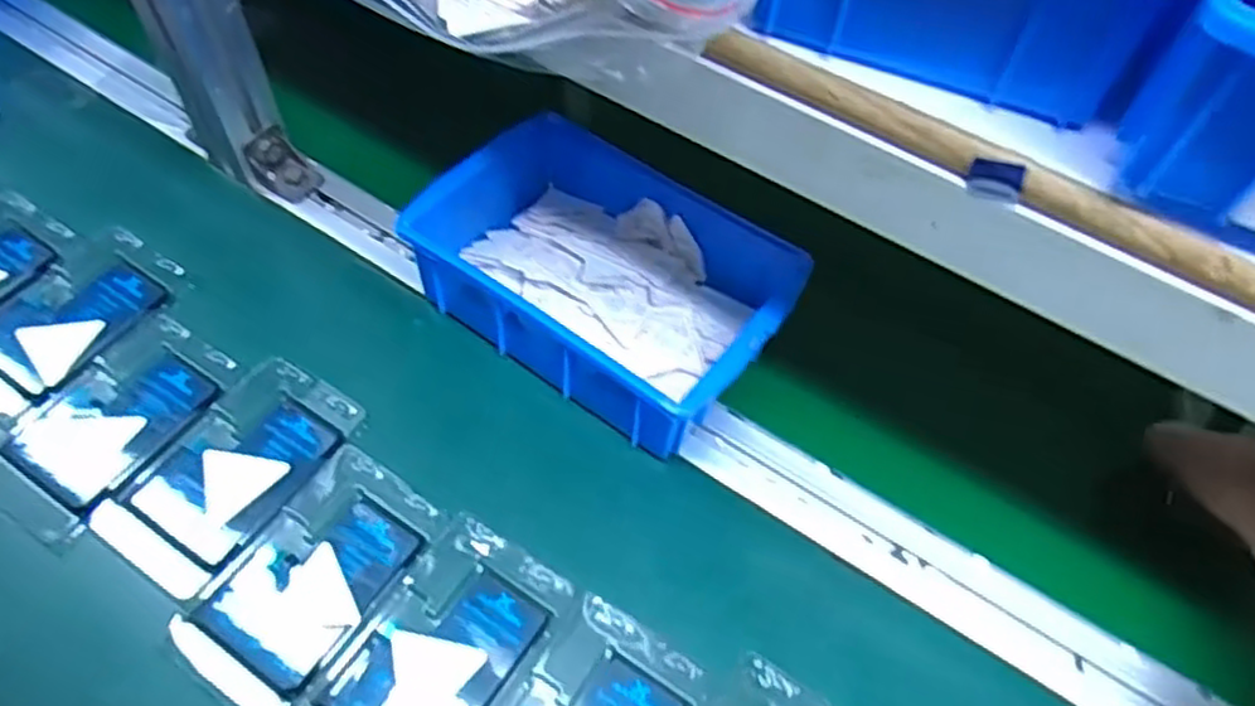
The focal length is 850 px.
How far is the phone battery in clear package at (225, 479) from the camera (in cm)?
44.7
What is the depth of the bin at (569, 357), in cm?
49.4
